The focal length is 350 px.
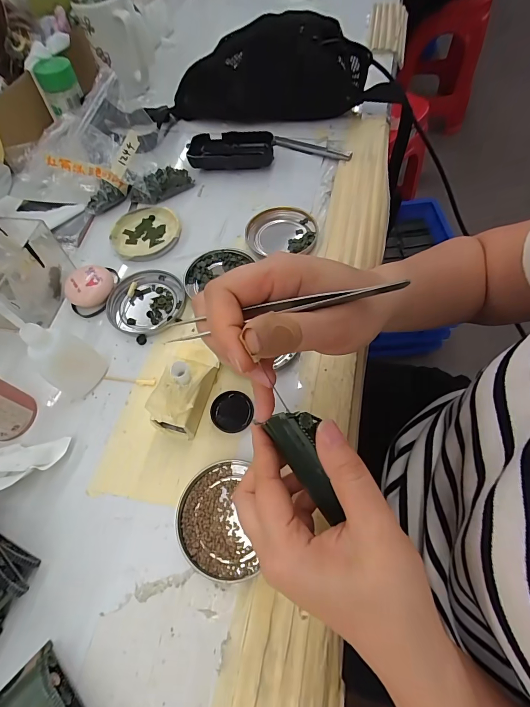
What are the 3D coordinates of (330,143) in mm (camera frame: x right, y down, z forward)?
(86, -282, 471)

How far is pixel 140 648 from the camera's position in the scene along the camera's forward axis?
0.226 meters

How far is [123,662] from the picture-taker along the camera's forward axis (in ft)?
0.732

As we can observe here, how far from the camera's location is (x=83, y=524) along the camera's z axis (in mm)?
264

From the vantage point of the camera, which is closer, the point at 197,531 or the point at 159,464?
the point at 197,531

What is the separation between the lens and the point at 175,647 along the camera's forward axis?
226 millimetres

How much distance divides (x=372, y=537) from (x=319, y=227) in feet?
1.066

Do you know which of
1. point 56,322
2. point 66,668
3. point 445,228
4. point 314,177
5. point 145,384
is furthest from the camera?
point 445,228

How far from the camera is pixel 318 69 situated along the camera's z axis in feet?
1.523

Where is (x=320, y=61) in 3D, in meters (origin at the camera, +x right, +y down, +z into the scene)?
(0.071, -0.379, 0.455)

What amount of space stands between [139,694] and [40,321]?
0.324 meters

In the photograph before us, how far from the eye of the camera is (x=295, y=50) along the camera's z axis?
44.3 centimetres

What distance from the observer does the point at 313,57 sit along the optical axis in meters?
0.450

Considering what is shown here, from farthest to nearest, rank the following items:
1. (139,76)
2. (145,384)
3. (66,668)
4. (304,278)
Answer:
(139,76)
(145,384)
(66,668)
(304,278)

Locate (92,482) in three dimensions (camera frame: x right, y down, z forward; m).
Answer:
(-0.140, 0.105, 0.279)

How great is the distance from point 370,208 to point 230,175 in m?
0.186

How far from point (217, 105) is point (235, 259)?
0.972ft

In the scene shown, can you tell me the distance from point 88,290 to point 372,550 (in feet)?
1.089

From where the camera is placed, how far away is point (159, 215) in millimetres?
419

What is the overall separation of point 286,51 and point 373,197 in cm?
22.2

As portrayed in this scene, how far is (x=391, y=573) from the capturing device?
6.32 inches

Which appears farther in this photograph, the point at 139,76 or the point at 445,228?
the point at 445,228

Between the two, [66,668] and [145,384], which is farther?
[145,384]
